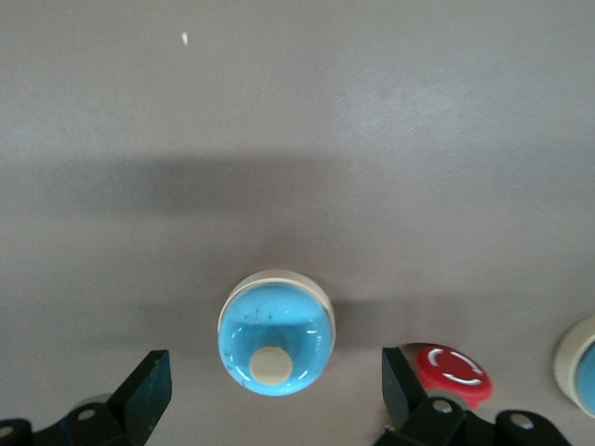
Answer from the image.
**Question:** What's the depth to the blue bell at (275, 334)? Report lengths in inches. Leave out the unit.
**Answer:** 6.7

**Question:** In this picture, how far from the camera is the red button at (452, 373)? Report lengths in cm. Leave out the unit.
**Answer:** 18.3

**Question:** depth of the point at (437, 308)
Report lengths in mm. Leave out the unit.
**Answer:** 201

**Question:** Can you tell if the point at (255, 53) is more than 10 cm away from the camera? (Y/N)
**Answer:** Y

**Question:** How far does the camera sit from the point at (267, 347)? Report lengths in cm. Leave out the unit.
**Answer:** 16.8

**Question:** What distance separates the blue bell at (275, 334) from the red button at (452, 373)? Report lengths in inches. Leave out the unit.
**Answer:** 3.7

